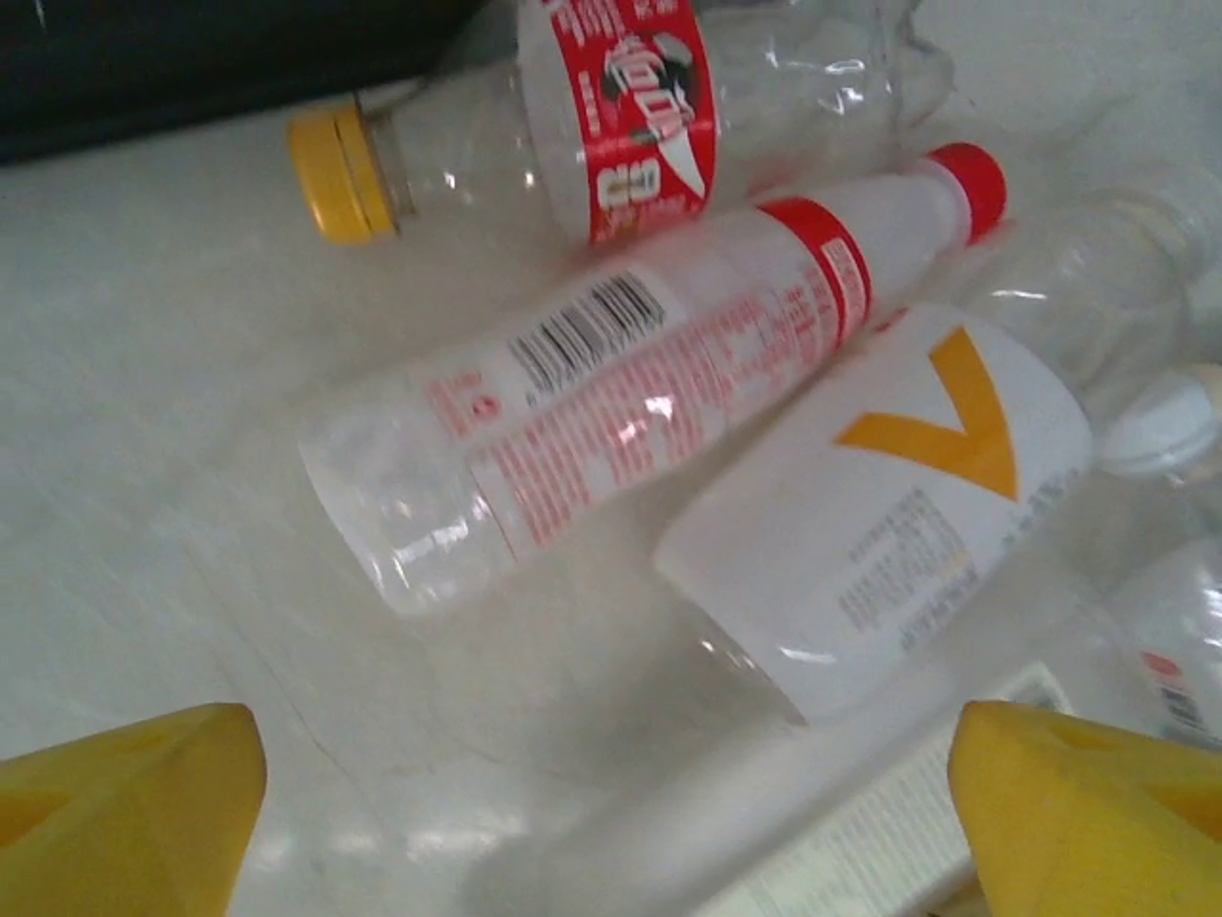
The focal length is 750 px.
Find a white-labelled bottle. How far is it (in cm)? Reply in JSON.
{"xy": [888, 505], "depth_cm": 17.1}
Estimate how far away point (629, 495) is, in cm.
22.9
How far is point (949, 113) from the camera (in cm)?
23.9
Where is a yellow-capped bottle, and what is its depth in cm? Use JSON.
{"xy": [611, 98], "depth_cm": 16.1}
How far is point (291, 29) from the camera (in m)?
0.17
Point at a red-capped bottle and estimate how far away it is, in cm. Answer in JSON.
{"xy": [631, 373], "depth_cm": 17.0}
